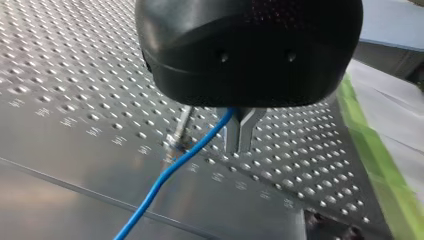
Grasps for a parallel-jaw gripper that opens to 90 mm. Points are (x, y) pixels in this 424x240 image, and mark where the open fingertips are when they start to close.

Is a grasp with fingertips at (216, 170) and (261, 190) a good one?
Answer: No

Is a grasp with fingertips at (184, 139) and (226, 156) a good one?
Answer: Yes

